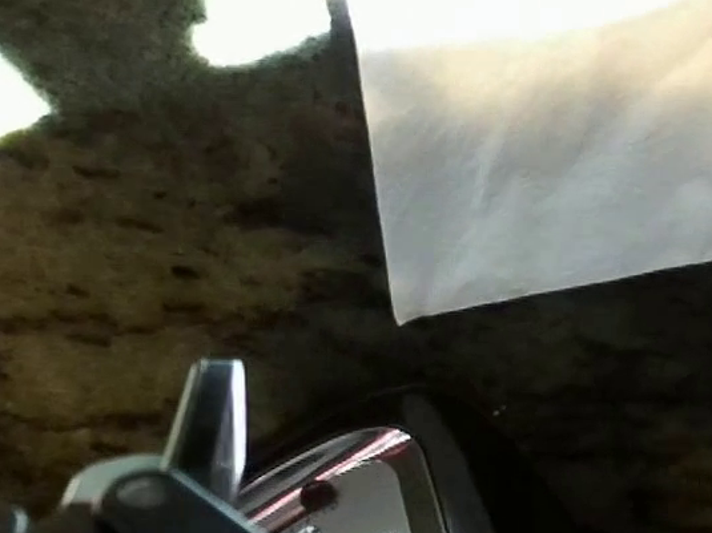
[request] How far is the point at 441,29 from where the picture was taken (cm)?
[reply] It's 35.7cm away.
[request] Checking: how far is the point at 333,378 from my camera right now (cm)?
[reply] It's about 41.7cm away.
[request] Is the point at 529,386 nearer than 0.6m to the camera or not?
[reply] yes
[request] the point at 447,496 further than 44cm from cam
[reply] no
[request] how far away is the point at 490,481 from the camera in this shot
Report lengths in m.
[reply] 0.409m from the camera.
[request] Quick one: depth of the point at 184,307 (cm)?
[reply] About 39.0cm from the camera.
